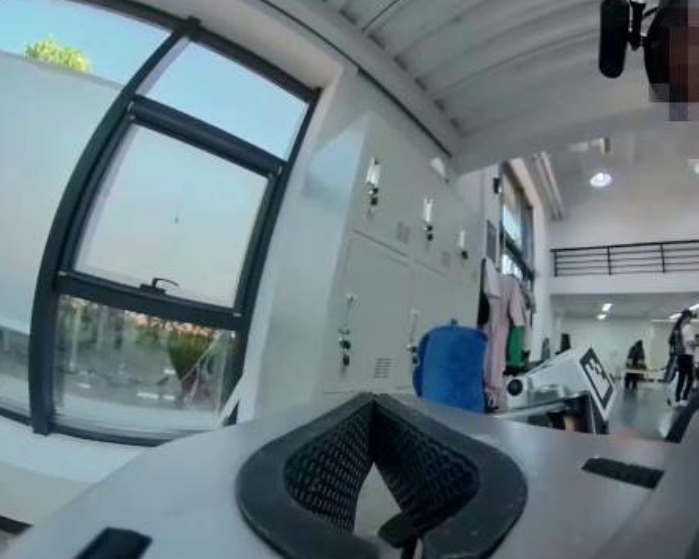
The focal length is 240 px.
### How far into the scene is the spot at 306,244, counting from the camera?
31.7 inches

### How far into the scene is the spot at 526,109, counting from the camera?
52.0 inches

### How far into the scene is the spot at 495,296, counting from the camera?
58.4 inches

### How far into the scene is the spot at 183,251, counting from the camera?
39.5 inches

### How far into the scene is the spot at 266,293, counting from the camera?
41.9 inches

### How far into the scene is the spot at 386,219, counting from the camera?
28.4 inches

